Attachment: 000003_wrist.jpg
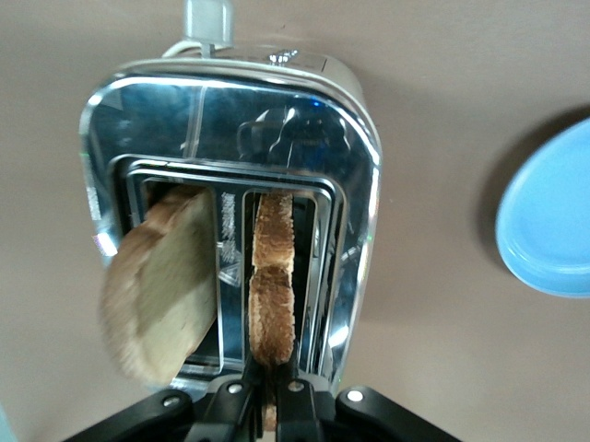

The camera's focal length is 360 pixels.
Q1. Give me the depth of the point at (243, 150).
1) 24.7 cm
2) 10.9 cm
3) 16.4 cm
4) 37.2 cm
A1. 3

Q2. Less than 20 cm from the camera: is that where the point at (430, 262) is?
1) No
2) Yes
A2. 1

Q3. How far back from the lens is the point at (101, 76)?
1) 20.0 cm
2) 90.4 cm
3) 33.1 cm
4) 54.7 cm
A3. 3

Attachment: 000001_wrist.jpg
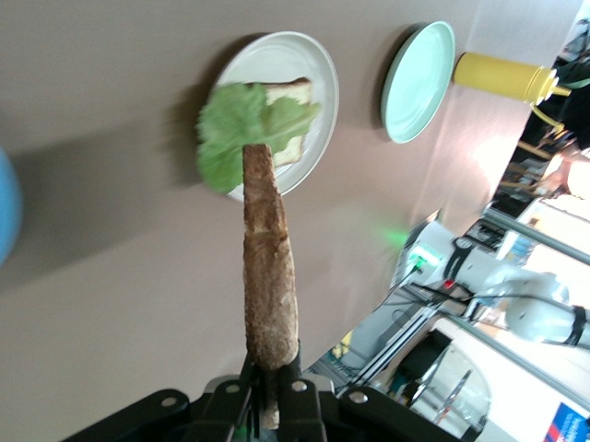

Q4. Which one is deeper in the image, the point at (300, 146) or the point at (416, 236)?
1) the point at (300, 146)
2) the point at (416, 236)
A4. 2

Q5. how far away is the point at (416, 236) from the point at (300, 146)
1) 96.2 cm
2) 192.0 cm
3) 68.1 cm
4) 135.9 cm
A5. 3

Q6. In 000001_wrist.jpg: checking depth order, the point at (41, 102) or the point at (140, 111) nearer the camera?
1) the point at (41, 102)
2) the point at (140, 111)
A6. 1

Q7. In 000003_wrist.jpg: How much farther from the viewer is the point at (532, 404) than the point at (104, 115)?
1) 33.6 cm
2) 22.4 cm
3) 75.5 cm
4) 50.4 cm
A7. 1

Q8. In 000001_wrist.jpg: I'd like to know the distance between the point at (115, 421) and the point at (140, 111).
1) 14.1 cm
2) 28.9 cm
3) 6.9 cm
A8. 2

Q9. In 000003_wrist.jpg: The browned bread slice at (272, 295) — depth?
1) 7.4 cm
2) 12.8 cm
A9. 2

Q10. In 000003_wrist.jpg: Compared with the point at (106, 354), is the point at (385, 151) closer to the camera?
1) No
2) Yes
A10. 2

